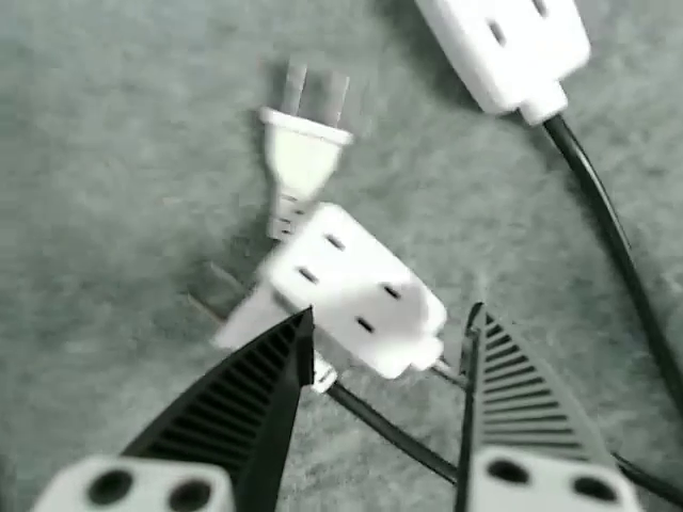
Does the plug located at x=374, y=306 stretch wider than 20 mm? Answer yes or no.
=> Yes
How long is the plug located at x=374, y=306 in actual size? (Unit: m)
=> That's around 0.056 m.
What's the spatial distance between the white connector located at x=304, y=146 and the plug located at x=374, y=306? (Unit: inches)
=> They're about 2.0 in apart.
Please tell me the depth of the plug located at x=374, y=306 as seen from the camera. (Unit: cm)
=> Roughly 14.0 cm.
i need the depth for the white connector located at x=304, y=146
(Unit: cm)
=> The camera is 14.0 cm from the white connector located at x=304, y=146.
